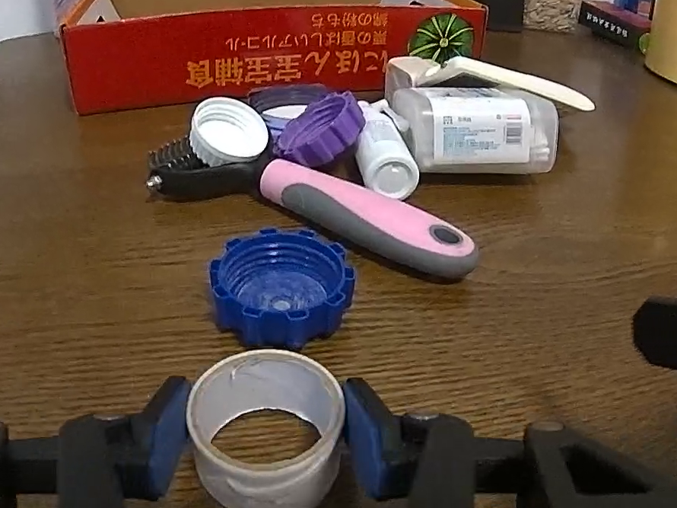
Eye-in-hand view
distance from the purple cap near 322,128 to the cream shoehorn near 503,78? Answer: 123 millimeters.
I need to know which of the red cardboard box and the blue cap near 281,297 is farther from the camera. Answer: The red cardboard box.
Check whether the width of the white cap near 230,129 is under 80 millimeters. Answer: Yes.
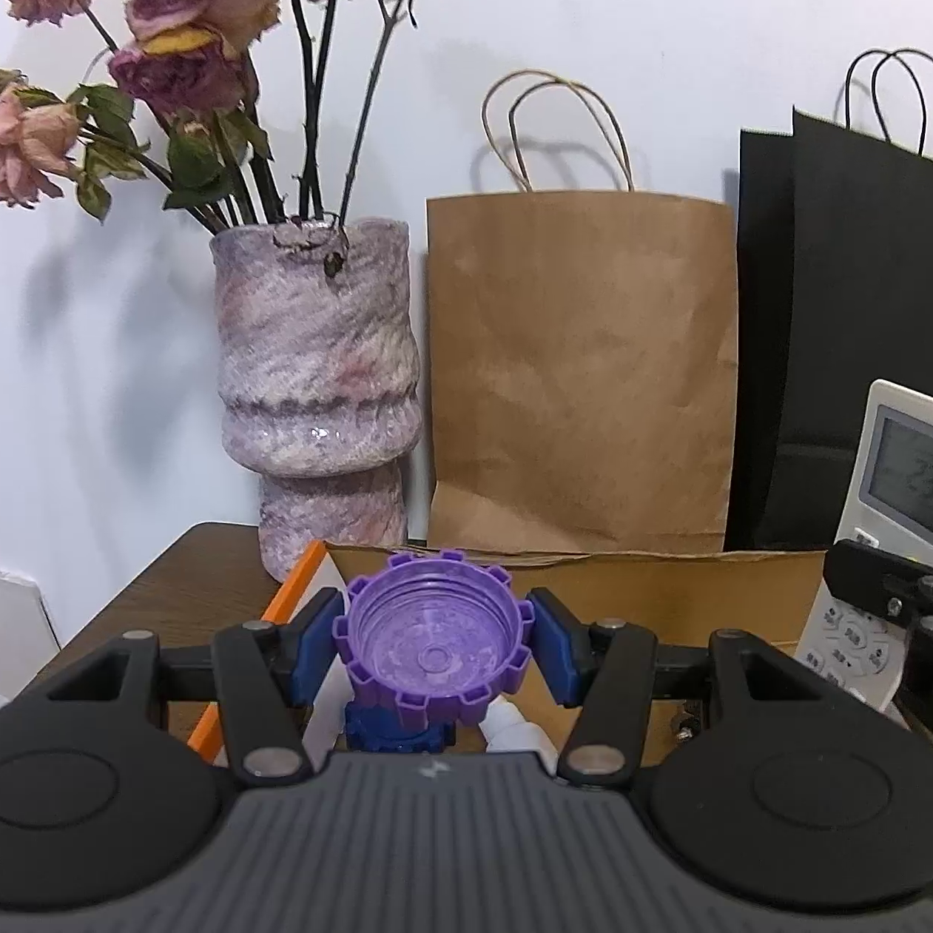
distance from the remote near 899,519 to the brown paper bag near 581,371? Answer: 224 millimeters.
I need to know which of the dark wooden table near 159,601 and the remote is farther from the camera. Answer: The dark wooden table.
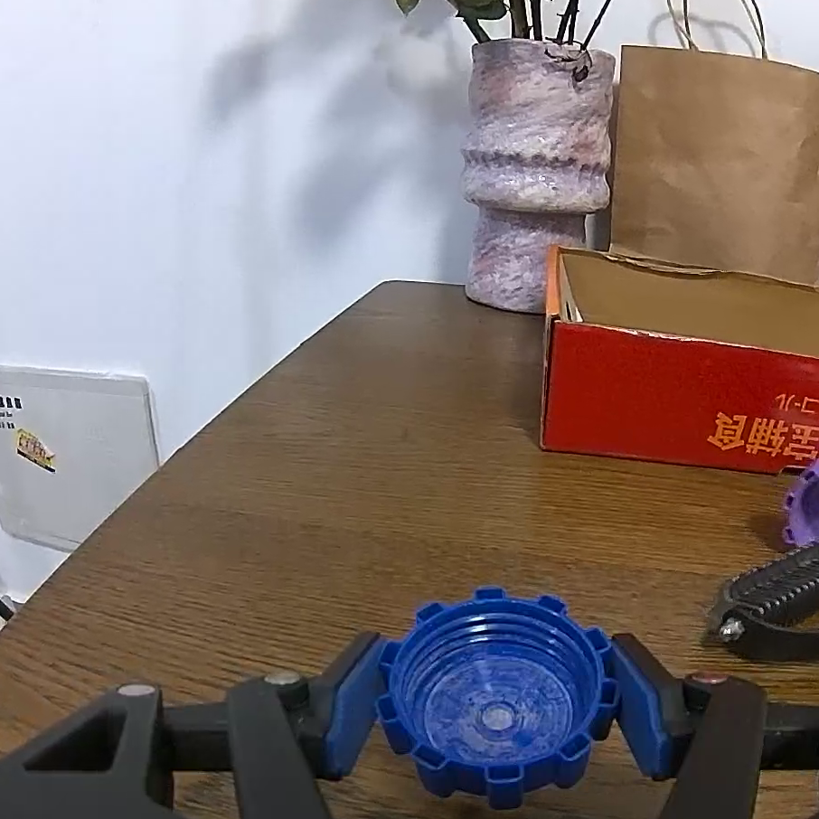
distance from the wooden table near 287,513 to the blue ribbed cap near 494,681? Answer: 167 millimeters.
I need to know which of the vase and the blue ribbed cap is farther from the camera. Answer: The vase.
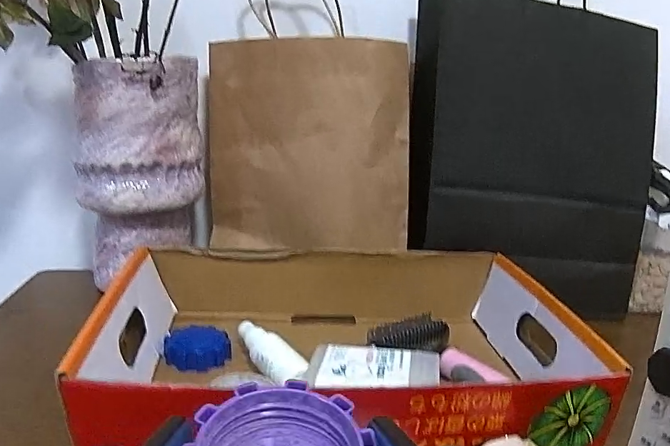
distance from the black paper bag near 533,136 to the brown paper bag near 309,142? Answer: 221 millimeters.
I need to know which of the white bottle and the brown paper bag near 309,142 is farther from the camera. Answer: The brown paper bag.
